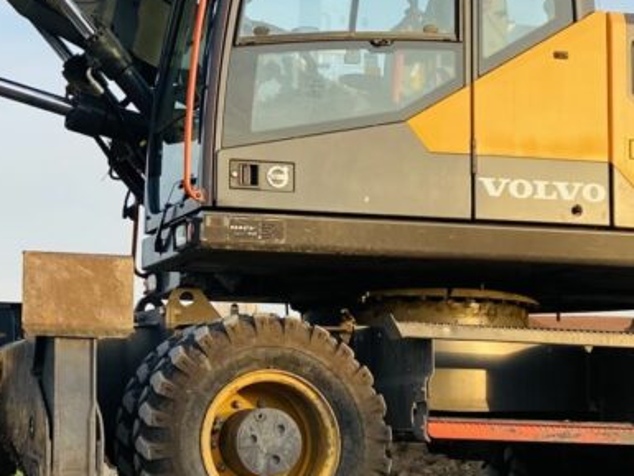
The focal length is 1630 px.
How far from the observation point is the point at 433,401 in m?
8.97

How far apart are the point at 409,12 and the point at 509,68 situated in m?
0.59

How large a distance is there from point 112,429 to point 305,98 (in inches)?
83.3

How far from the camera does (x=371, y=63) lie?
8.23 meters

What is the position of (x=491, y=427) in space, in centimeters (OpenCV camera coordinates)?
(88, 96, 845)

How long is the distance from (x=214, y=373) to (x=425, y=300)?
1.79 metres

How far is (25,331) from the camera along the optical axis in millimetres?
7680

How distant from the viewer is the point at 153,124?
8.86 meters

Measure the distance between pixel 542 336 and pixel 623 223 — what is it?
2.35 feet

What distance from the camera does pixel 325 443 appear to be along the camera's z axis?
7.99 metres

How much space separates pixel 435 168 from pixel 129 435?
6.70 ft

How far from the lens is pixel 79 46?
8965 millimetres

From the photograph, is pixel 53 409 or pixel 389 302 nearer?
pixel 53 409

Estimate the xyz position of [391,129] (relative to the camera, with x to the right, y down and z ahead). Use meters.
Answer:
(0.36, -0.54, 8.23)

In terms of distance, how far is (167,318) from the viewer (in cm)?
852

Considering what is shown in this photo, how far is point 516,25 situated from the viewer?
861 centimetres

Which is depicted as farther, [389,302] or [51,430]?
[389,302]

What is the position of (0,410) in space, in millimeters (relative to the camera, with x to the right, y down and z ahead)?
(-1660, 913, 8468)

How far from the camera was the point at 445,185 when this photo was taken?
8334 millimetres

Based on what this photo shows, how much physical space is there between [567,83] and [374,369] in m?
1.80
